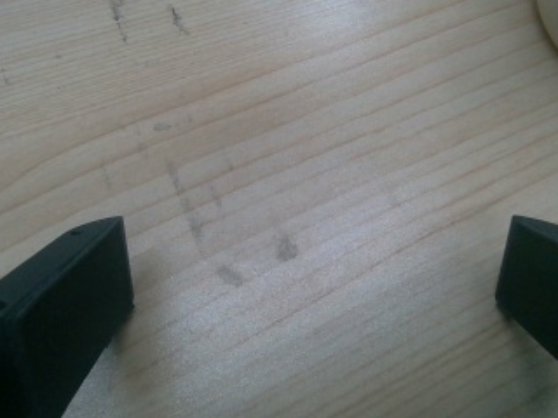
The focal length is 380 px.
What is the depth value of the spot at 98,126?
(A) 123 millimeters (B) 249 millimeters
A
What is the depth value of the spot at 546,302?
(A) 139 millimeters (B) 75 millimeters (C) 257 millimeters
B
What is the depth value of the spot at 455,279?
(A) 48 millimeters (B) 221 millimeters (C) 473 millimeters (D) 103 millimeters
D
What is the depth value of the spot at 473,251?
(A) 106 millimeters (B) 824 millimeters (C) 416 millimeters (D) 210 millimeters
A
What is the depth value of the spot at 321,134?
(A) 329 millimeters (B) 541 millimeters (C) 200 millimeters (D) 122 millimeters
D
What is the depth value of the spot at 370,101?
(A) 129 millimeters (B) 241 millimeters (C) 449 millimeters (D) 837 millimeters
A
